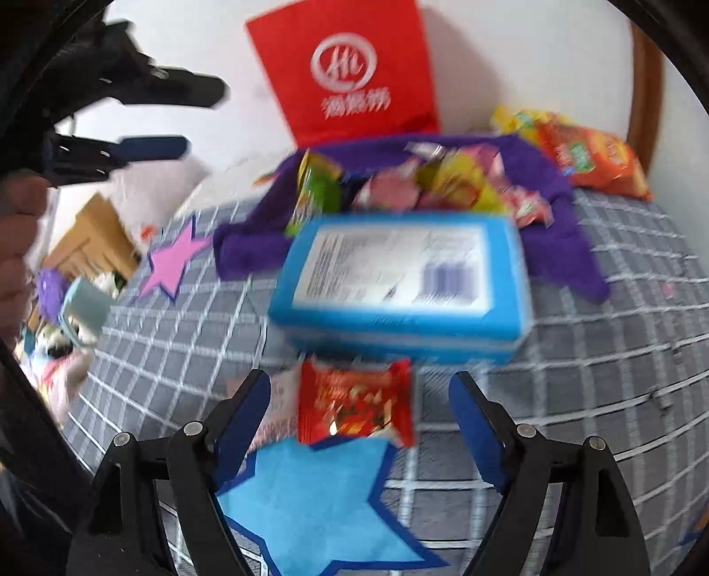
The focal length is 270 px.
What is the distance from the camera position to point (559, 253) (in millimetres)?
171

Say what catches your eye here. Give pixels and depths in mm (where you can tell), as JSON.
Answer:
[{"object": "red paper bag", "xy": [349, 66], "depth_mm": 256}, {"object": "small red packet", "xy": [354, 407], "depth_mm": 153}, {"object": "blue box", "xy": [399, 275], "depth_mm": 154}, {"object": "purple cloth", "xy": [553, 177], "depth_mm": 211}, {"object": "grey checked bedcover", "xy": [621, 354]}]

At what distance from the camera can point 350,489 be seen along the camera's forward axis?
0.14m

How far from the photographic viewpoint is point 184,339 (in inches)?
9.43

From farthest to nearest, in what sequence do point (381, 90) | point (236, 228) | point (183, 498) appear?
point (381, 90), point (236, 228), point (183, 498)

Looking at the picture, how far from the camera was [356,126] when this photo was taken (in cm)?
33.6

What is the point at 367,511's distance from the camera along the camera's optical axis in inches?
5.00

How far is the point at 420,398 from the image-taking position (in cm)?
16.5

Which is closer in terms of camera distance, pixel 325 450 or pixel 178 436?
pixel 178 436

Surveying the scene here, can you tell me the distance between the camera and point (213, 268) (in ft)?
0.97

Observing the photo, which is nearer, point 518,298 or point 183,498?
point 183,498

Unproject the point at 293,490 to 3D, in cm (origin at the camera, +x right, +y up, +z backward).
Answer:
(-4.3, -12.2, -14.2)

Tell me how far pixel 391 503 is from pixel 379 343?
0.10m

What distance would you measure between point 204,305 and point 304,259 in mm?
158

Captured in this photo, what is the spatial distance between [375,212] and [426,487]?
0.657 ft

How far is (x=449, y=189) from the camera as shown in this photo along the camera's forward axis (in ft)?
0.68

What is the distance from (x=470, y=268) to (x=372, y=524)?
0.531 feet

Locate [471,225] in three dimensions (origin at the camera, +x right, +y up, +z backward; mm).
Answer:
(72, 50, -163)
